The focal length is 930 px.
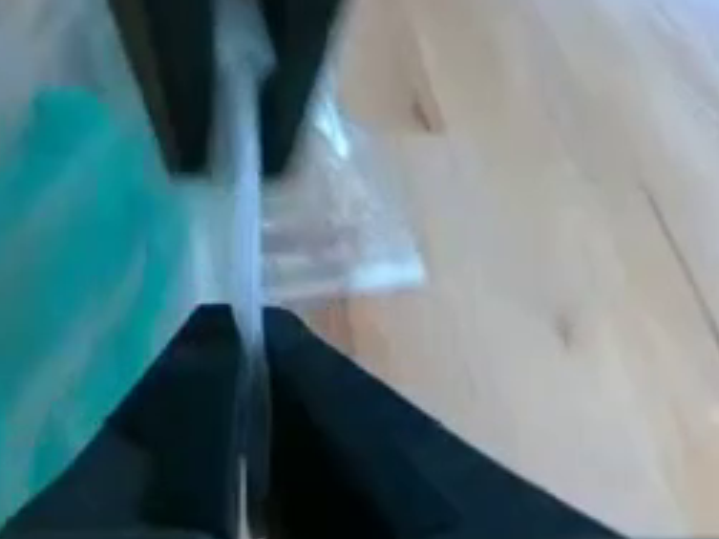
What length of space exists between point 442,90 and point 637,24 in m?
0.148

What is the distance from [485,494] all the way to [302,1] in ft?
0.224

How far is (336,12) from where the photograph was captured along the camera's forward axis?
0.383 feet

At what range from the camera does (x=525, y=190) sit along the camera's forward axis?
0.388 m

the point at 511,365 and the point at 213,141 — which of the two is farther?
the point at 511,365

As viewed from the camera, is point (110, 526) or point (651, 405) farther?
point (651, 405)

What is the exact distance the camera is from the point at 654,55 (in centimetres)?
49.0

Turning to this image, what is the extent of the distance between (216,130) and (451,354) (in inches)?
8.44

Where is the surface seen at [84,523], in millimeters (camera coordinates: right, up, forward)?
(-18, -17, 59)

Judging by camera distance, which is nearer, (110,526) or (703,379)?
(110,526)

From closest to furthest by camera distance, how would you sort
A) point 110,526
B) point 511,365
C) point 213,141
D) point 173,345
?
1. point 110,526
2. point 173,345
3. point 213,141
4. point 511,365

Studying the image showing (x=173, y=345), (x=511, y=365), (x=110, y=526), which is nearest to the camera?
(x=110, y=526)

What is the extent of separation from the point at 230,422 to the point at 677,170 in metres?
0.389

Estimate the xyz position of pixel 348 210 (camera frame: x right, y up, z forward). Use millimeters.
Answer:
(-5, 22, 342)

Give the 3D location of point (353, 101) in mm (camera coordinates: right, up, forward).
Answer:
(-3, 68, 382)

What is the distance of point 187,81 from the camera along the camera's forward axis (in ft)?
0.367

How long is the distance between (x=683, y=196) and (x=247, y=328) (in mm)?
358

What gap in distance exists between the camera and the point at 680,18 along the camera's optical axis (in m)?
0.522

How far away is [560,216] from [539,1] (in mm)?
149

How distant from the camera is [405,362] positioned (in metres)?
0.311

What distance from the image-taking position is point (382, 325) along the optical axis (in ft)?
1.036

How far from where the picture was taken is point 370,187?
355 millimetres

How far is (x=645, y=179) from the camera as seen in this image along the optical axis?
1.383 ft
